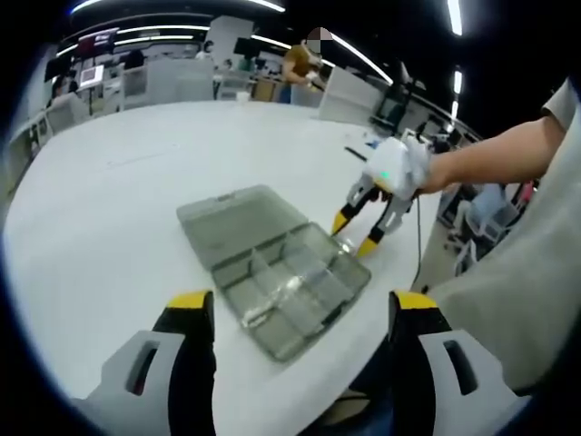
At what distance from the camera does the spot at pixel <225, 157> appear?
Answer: ~0.435 m
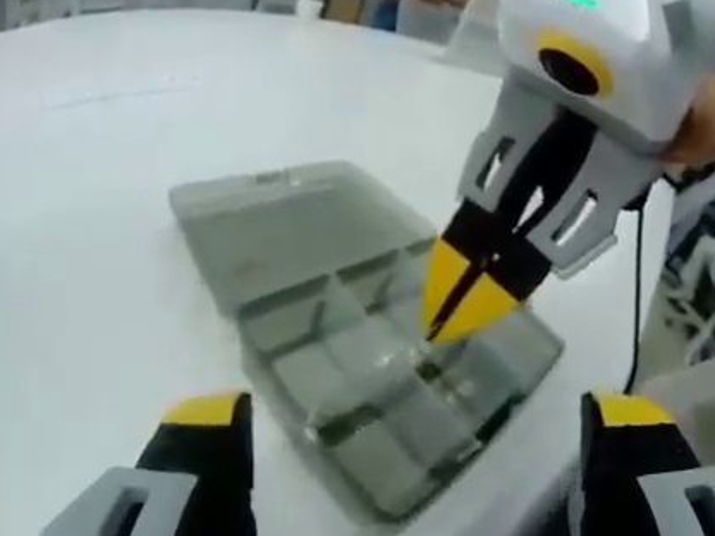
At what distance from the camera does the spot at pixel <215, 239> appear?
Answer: ~0.226 m
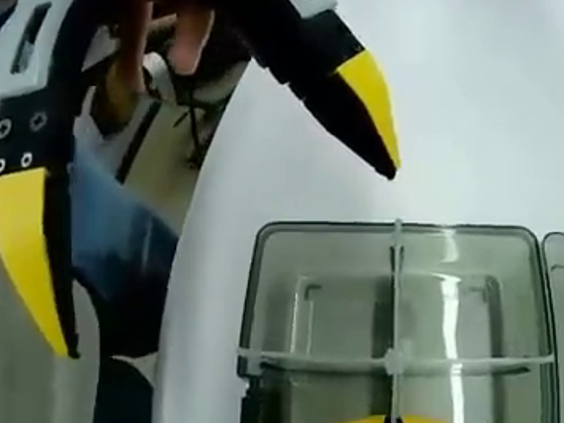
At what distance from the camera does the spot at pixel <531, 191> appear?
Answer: ~0.161 m
